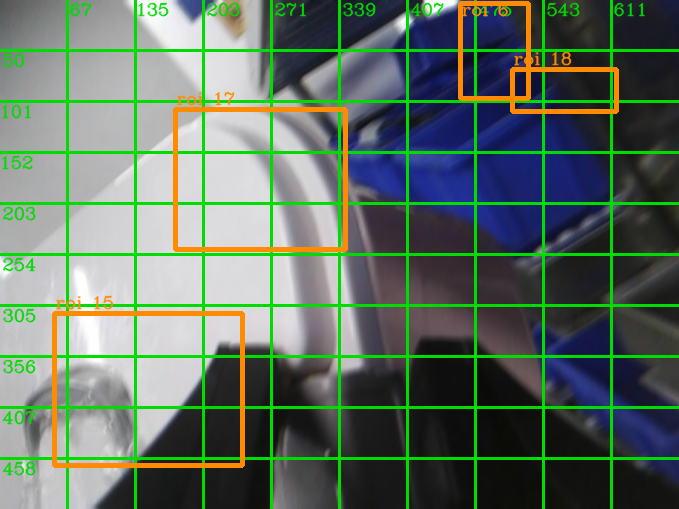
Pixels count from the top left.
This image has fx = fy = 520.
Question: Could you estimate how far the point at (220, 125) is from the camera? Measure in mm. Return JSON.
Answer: {"answer_mm": 152}

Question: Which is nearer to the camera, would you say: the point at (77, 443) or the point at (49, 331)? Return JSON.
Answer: {"answer": "point at (77, 443)"}

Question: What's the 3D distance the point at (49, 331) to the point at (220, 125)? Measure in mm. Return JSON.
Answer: {"answer_mm": 97}

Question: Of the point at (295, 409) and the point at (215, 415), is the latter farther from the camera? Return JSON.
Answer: {"answer": false}

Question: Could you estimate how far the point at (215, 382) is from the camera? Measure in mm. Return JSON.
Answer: {"answer_mm": 94}

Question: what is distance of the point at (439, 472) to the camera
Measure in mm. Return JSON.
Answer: {"answer_mm": 81}

